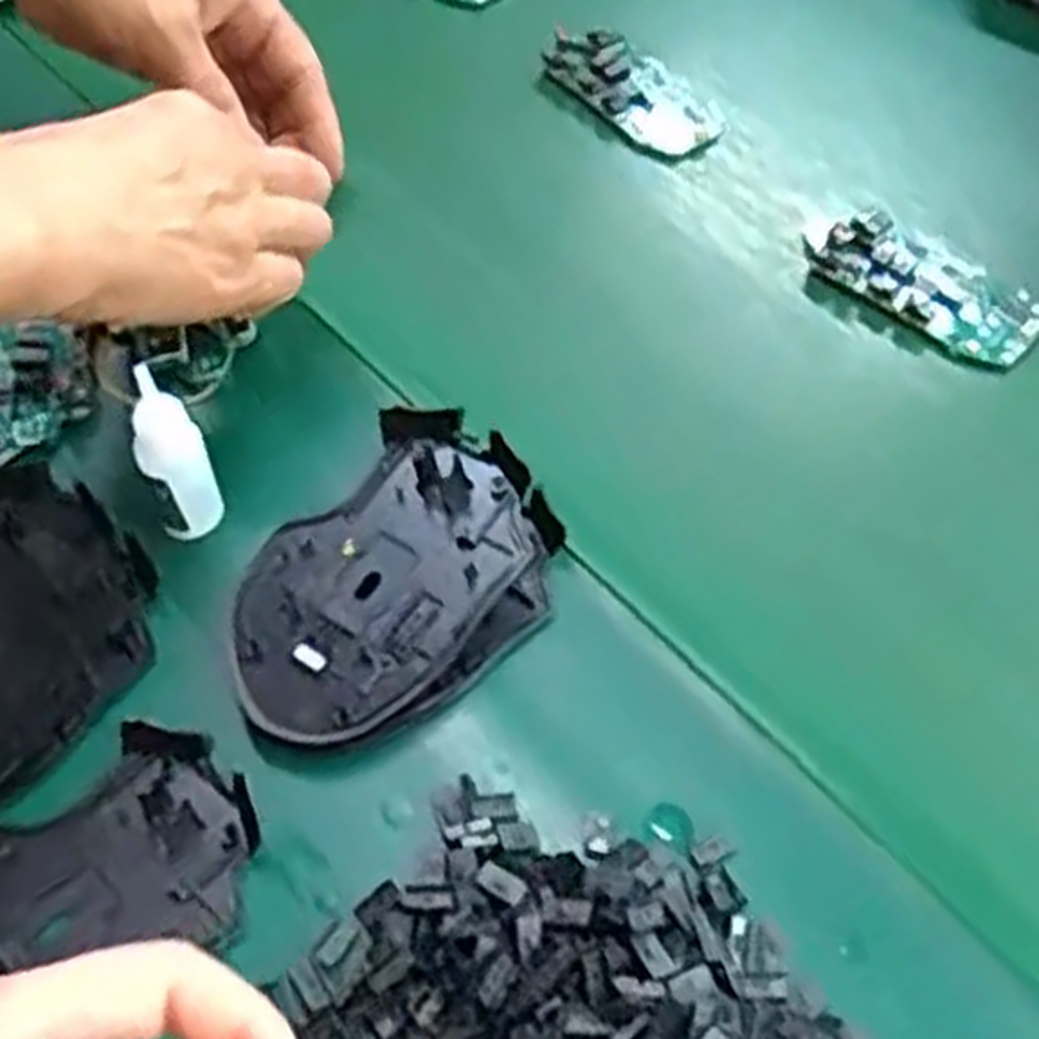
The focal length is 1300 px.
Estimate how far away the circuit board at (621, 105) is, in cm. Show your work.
Edge pixels: (554, 34), (706, 152)
Real size ≈ 8.8 cm
Apparent size = √((706 − 554)² + (152 − 34)²) = 192 px
Depth = focal length × real size ÷ apparent size = 1300 × 8.8 ÷ 192 = 59.6 cm
